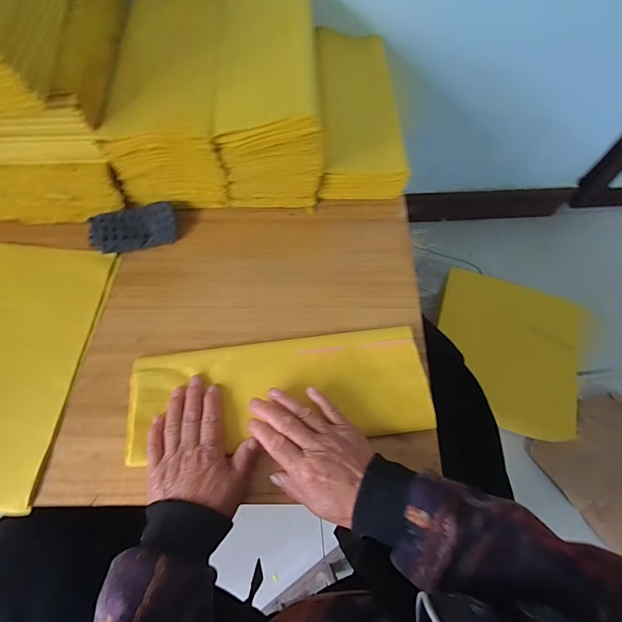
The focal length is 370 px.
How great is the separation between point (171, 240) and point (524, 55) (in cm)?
113.3

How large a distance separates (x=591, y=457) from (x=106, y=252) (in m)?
0.999

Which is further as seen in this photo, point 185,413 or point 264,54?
point 264,54

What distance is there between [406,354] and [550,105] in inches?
39.67

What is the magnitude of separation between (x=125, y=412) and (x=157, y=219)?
25.1 cm

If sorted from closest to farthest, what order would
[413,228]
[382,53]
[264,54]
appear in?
[264,54] < [382,53] < [413,228]

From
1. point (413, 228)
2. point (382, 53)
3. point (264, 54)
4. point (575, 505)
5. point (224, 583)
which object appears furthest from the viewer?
point (413, 228)

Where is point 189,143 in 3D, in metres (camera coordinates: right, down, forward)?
(-0.138, -0.190, 0.418)

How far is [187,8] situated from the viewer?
1.662 ft

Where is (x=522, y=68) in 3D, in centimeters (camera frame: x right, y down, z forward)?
(60.0, -68.6, 103.9)

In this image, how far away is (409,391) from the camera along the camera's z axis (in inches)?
15.62

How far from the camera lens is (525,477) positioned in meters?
0.812

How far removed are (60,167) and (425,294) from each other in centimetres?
84.2

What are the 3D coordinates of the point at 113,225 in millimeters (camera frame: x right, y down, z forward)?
(-256, -110, 476)

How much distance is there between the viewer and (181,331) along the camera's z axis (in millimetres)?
440

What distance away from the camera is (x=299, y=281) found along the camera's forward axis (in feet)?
1.555

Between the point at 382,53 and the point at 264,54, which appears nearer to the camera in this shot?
the point at 264,54

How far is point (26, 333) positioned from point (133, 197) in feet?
0.694

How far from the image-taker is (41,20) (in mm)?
360

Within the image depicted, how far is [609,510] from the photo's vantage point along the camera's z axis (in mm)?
757

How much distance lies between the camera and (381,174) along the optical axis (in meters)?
0.501

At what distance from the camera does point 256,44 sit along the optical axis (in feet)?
1.527

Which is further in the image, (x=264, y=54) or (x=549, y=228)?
(x=549, y=228)
